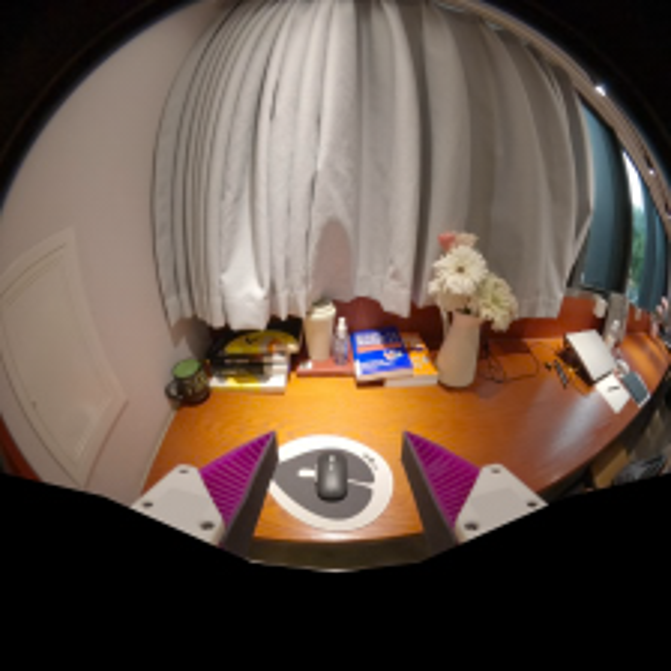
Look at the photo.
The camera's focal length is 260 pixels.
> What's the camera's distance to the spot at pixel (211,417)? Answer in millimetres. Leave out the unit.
576
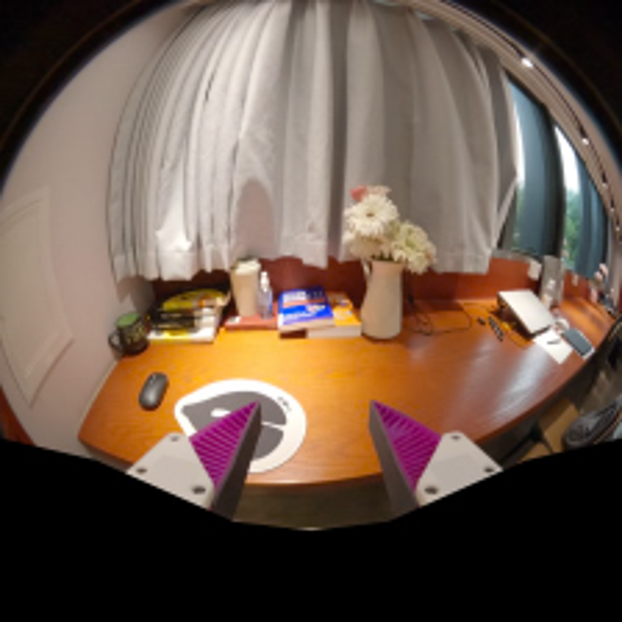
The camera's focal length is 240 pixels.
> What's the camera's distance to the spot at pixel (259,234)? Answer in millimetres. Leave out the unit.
644
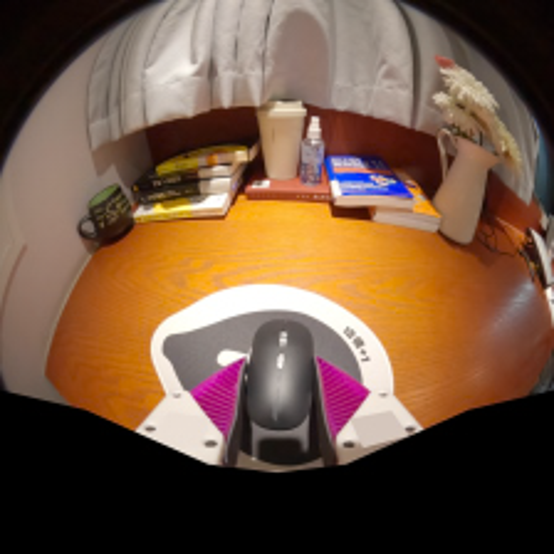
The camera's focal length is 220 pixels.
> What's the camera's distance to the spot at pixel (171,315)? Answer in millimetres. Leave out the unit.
242
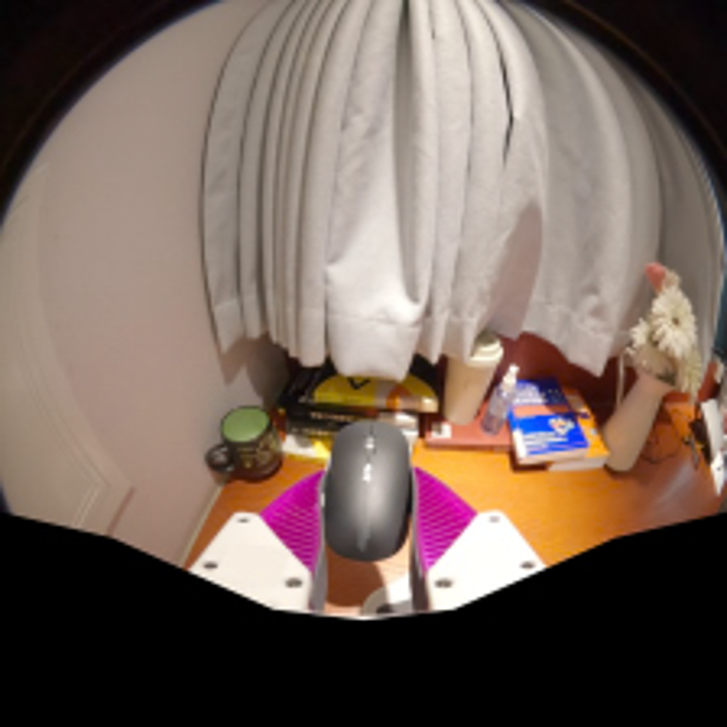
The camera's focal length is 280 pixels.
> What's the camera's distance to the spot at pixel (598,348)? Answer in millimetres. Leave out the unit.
327
